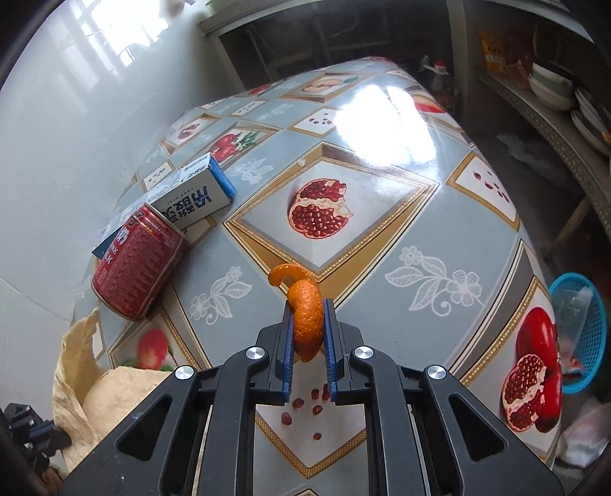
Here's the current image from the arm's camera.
Operator: What's the z-distance of the curled orange peel at (305, 320) from the camera?
Options: 18cm | 10cm
Robot: 10cm
Operator: Point (200, 69) closer than point (473, 219)?
Options: No | Yes
Robot: No
Operator: Give me the range from the camera to point (217, 286).
Options: 34cm | 17cm | 65cm
Robot: 17cm
Operator: in the picture how much farther away point (383, 74) is than point (332, 306)
Options: 40cm | 162cm | 20cm | 80cm
Robot: 20cm
Operator: Based on this photo, what's the distance between point (200, 69) and the curled orange peel at (305, 320)?
Options: 351cm | 54cm | 188cm | 100cm
Robot: 100cm
Operator: How far away does point (286, 366) sit from the point where this was shot?
Options: 15cm | 10cm | 7cm
Robot: 7cm
Operator: What is the depth value of point (369, 385)?
Options: 3cm | 7cm
Robot: 7cm
